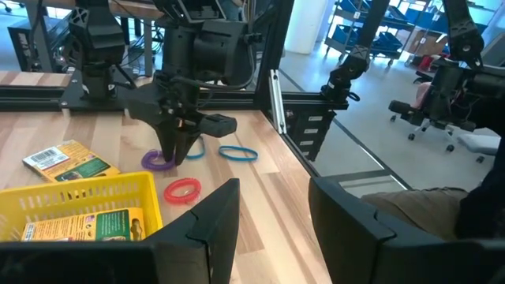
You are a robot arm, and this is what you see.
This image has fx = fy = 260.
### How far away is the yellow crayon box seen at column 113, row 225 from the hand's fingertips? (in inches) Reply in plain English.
Straight-line range from the fingertips to the yellow crayon box seen at column 113, row 225: 10.2 in.

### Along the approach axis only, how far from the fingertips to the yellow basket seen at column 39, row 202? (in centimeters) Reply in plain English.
Moving straight along its axis, the tool tip reaches the level of the yellow basket seen at column 39, row 202 after 14.4 cm.

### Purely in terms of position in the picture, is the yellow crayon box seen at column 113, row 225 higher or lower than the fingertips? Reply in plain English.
The yellow crayon box seen at column 113, row 225 is lower in the picture.

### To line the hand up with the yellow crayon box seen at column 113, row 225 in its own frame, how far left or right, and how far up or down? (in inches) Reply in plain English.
The alignment correction needed for the yellow crayon box seen at column 113, row 225 in the end effector's frame is 6.8 in to the left and 5.1 in down.

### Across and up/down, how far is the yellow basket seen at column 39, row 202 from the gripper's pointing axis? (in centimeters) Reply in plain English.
The sideways and vertical offset from the gripper's axis to the yellow basket seen at column 39, row 202 is 24.9 cm to the left and 10.1 cm down.

